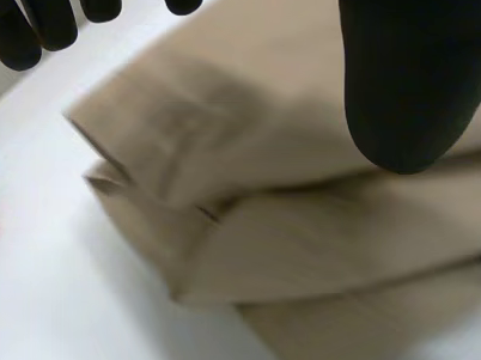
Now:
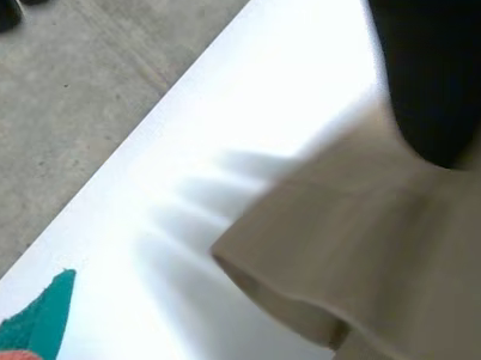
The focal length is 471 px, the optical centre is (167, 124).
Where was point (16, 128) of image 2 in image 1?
out of view
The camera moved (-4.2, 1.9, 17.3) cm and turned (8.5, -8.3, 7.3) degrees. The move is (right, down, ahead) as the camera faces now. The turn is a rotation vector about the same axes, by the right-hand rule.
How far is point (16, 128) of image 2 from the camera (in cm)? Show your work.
Same point in image 1: out of view, so can't triangulate
Depth ≈ 49.2 cm
